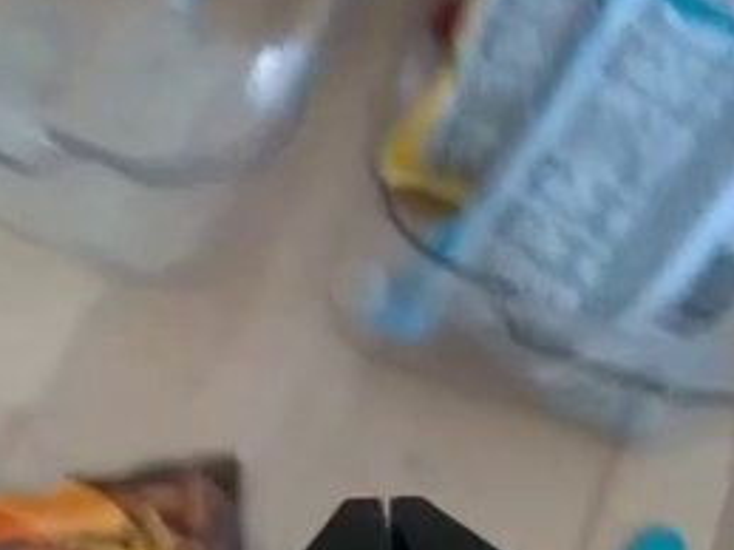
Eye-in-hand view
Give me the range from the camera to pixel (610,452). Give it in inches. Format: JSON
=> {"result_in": 13.3}
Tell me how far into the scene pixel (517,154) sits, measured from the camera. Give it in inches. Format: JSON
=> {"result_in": 10.7}
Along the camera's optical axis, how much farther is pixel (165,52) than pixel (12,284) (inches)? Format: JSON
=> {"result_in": 1.8}
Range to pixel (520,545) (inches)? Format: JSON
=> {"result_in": 12.5}
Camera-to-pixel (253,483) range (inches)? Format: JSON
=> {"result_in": 11.8}
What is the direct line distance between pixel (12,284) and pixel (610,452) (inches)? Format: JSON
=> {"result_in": 8.7}
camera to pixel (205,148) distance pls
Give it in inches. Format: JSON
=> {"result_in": 13.3}
